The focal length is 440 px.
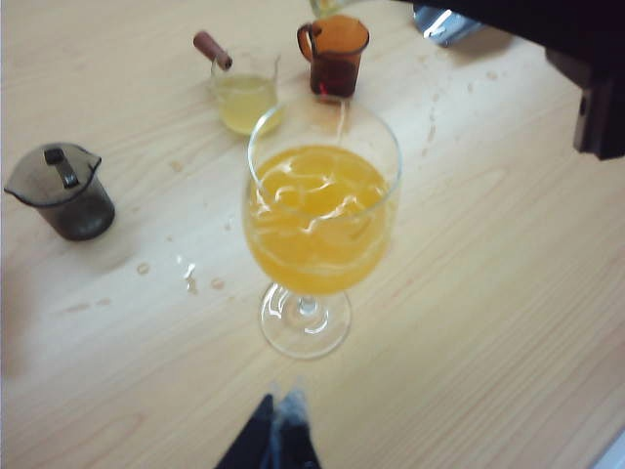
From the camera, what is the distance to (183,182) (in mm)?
409

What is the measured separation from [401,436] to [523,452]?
88 mm

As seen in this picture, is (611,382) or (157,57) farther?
(157,57)

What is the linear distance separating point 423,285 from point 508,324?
7.4cm

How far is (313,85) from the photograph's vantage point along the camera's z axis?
46.8cm

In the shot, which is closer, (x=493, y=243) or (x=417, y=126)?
(x=493, y=243)

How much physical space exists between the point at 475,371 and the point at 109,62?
1.537ft

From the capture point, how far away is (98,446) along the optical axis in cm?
30.2

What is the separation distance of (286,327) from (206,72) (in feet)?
0.968

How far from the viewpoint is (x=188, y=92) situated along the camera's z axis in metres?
0.463

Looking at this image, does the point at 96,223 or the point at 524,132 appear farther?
the point at 524,132

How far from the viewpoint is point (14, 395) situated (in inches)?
12.34

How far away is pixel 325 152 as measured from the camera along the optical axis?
226 millimetres

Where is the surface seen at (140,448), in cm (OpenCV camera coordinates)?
(-12.3, 14.5, 30.3)

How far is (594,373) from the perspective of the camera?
351mm

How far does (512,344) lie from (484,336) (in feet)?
0.073

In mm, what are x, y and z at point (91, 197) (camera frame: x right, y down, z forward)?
(-176, -29, 341)

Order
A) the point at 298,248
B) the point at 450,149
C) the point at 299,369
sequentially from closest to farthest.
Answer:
the point at 298,248 < the point at 299,369 < the point at 450,149

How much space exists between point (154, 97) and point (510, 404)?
429 millimetres

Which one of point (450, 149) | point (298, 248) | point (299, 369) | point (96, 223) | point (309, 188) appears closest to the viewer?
point (298, 248)

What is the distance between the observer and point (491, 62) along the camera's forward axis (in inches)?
20.42

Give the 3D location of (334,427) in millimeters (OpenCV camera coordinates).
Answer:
(10, 137, 319)

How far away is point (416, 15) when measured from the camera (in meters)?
0.530
